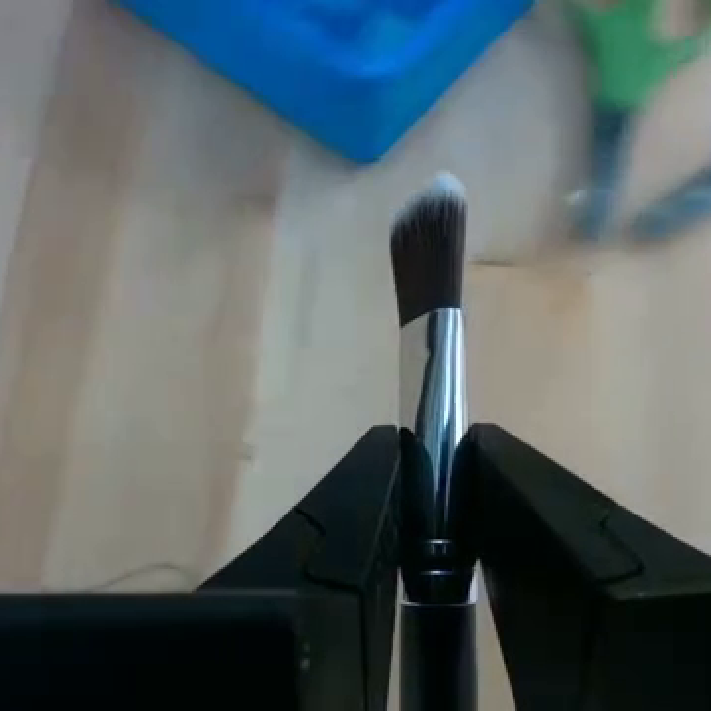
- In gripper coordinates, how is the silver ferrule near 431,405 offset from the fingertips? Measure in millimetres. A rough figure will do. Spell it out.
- three millimetres left / thirteen millimetres up / four millimetres back
